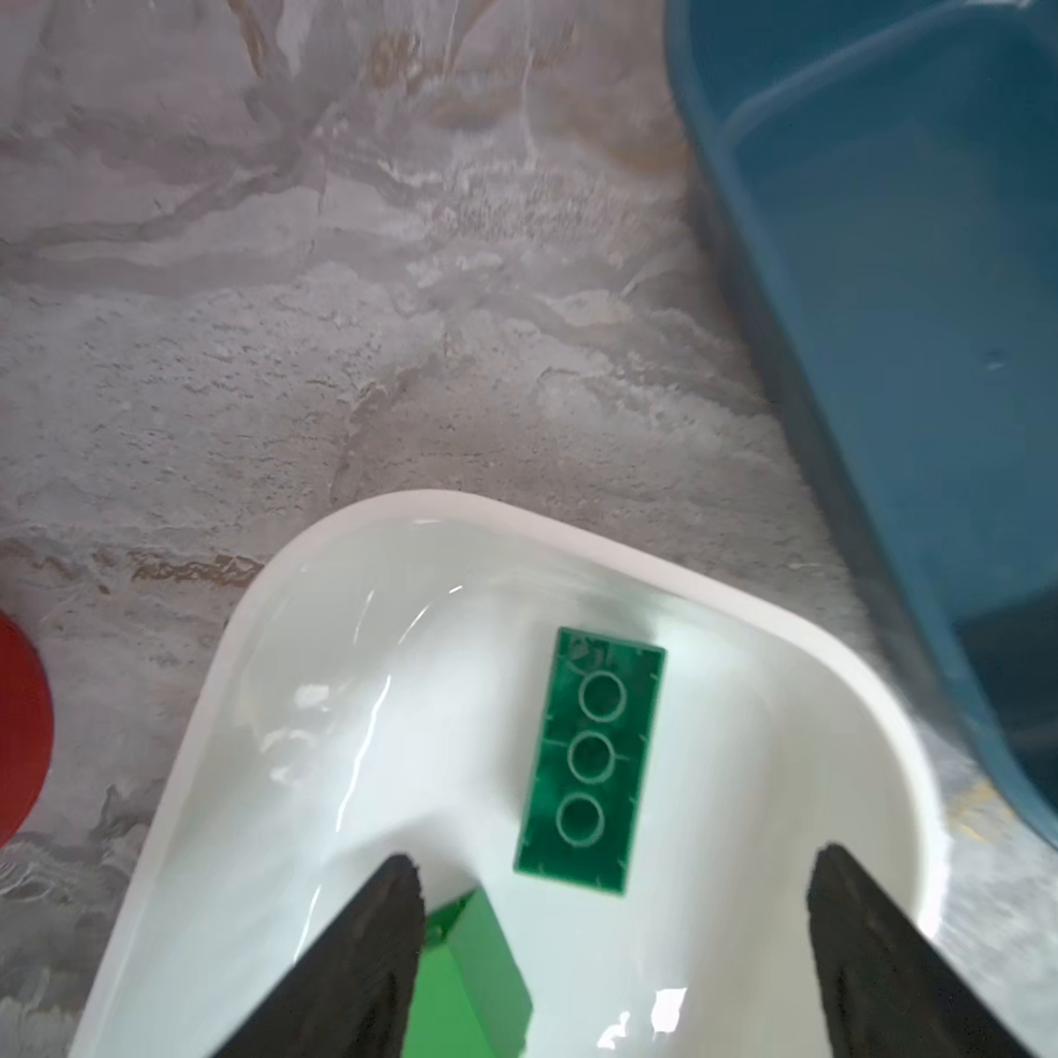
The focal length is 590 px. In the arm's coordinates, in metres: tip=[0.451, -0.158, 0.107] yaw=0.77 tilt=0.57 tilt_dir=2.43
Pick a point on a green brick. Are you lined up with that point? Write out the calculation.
Green brick: pixel (605, 681)
Where the gripper would land: (620, 768)
Offset right in the picture ≈ -0.005 m
Offset up in the picture ≈ 0.023 m
Picture right, in the arm's axes = (cos(yaw), sin(yaw)) = (cos(0.77), sin(0.77)) = (0.718, 0.696)
Picture up, in the arm's axes = (-sin(yaw), cos(yaw)) = (-0.696, 0.718)
Move = offset right × picture right + offset up × picture up = -0.005 × (0.718, 0.696) + 0.023 × (-0.696, 0.718) = (-0.020, 0.013) m
Target = tip + move = (0.451, -0.158) + (-0.020, 0.013) = (0.431, -0.145) m
Length of the move = √((-0.020)² + 0.013²) = 0.024 m
Lined up (within 0.02 m)? 0.024 ≥ 0.02, so no
